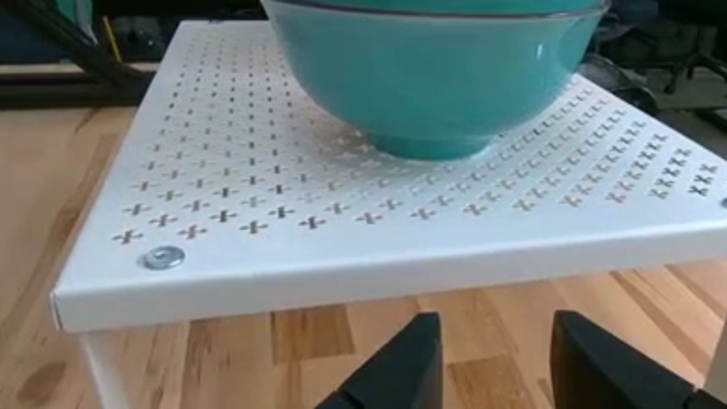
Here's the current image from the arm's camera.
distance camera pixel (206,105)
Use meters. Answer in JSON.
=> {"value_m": 0.275}
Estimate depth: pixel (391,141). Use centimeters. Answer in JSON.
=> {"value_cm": 21.2}
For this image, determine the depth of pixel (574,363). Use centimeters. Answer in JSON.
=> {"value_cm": 8.3}
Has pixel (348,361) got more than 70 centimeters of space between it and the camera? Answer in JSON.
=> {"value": false}
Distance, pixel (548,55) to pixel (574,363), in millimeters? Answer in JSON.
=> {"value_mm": 118}
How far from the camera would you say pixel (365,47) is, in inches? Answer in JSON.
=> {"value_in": 6.8}
